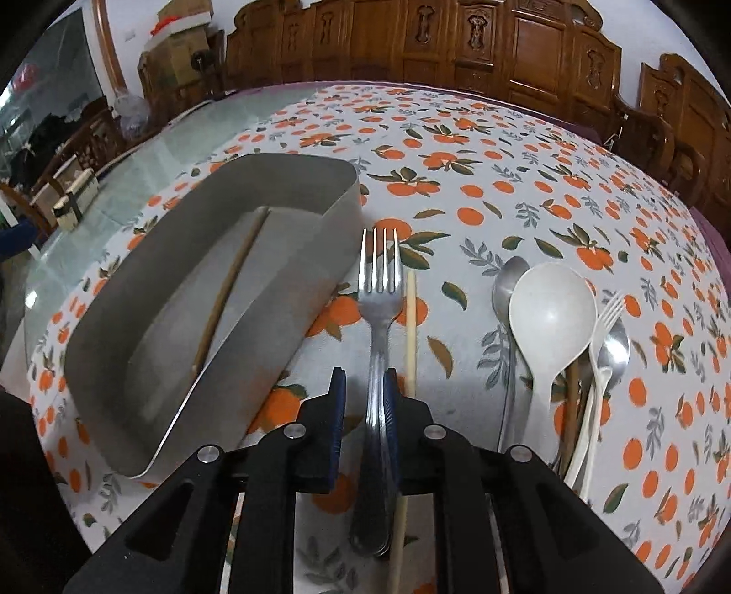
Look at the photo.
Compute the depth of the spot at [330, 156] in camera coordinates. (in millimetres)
274

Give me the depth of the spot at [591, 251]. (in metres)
0.177

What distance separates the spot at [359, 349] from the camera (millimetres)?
149

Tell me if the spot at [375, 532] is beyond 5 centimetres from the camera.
Yep

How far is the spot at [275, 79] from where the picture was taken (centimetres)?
111.8

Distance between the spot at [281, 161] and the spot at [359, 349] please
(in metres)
0.146

